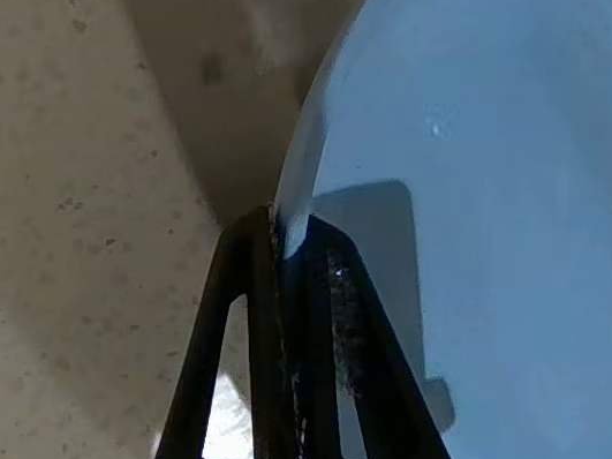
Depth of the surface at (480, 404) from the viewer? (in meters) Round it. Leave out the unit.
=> 0.16
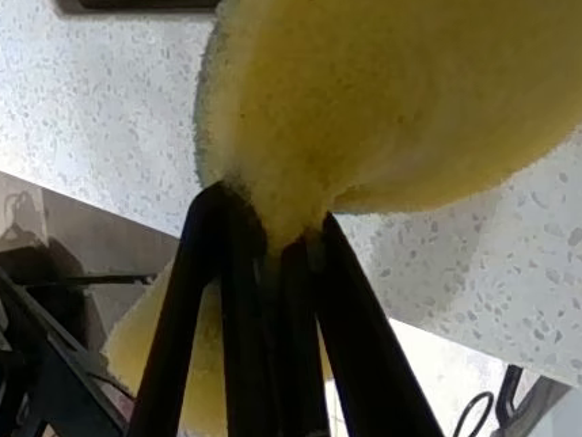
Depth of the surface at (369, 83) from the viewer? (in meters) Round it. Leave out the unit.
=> 0.12
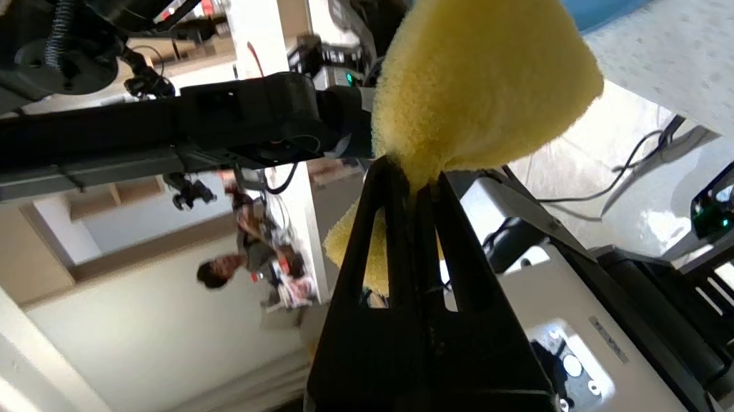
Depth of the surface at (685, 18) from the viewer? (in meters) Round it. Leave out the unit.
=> 0.22
